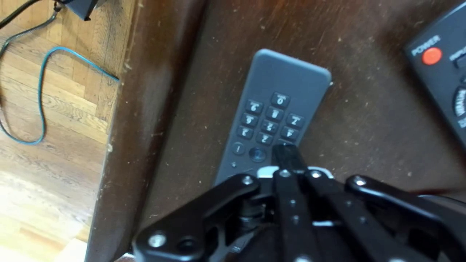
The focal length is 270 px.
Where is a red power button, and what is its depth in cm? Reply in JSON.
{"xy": [432, 54], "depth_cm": 13.8}
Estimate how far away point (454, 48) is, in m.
0.135
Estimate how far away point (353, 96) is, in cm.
17.8
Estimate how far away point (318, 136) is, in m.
0.193
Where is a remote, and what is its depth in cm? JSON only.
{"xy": [287, 84], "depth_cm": 15.3}
